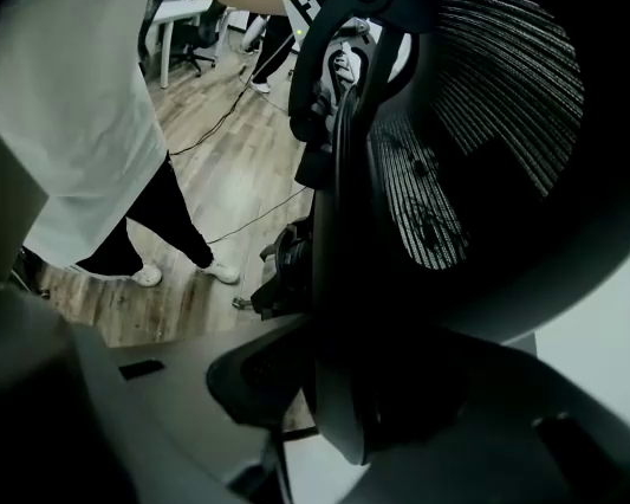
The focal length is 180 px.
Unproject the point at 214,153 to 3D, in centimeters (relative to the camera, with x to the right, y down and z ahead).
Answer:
(-73.8, -68.2, 109.0)

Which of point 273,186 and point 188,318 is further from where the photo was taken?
point 273,186

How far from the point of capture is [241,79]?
1.482 m

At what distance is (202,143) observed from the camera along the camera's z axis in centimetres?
106.6

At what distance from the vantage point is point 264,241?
3.529ft

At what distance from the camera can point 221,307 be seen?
861 mm

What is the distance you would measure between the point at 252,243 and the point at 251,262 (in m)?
0.114

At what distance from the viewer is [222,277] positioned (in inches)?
34.50

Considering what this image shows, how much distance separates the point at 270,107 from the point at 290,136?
1.623 ft

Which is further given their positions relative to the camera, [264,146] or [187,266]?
[264,146]

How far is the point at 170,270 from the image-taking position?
79.5cm

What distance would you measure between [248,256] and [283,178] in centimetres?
66.6

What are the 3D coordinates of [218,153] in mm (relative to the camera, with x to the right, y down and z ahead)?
(-717, -688, 1102)

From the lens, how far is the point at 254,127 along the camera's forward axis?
1330 mm

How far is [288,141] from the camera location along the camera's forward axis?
1.460 m

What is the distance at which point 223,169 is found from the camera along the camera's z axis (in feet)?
3.572

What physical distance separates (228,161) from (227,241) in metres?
0.608

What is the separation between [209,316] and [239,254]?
0.357 metres

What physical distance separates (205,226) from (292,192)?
653mm

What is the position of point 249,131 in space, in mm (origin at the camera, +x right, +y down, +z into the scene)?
(-580, -1001, 1291)
